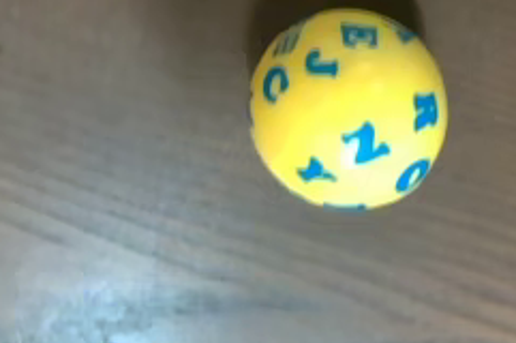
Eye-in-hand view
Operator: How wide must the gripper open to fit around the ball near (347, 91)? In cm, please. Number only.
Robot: 6.1
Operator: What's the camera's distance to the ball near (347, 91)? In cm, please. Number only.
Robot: 20.4
